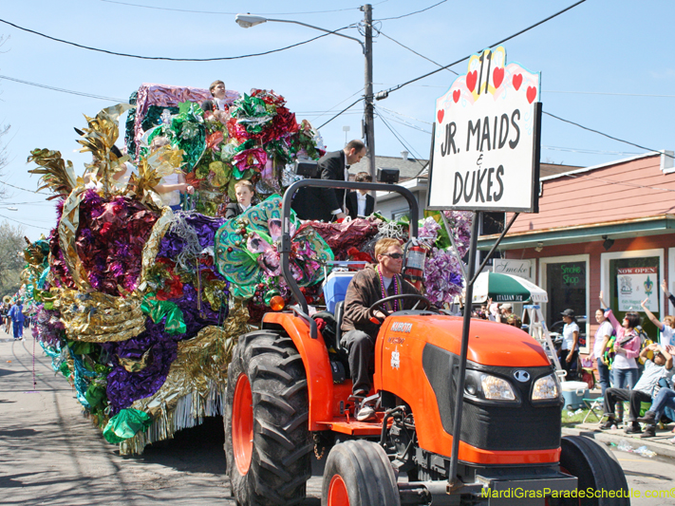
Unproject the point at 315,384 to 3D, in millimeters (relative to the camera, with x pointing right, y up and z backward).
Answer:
(-146, -873, -4363)

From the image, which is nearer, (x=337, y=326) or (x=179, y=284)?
(x=337, y=326)

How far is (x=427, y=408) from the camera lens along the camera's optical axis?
3586mm

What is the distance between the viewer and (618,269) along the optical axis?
14.5 meters

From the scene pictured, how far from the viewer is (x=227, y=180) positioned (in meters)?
7.87

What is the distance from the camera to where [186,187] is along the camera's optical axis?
750 centimetres

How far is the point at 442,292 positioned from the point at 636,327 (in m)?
5.52

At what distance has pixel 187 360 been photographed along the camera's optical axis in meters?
6.43

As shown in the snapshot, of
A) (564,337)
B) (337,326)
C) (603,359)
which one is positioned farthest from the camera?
(564,337)

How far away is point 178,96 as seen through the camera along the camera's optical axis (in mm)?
9452

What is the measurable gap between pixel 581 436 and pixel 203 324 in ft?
12.9

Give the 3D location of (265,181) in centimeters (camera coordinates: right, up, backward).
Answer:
(-86, 85, -782)

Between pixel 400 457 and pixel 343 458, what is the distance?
515 mm

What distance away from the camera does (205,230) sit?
6355 millimetres

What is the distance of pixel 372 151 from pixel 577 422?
24.4 feet

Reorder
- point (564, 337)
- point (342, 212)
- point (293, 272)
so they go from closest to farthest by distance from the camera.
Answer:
point (293, 272)
point (342, 212)
point (564, 337)

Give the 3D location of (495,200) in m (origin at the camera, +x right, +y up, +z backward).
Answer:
(0.78, 0.26, -3.26)

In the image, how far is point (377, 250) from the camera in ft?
15.5

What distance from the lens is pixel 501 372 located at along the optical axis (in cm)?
339

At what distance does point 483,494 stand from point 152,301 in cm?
399

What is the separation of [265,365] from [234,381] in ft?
2.83

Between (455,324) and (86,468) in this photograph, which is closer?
(455,324)
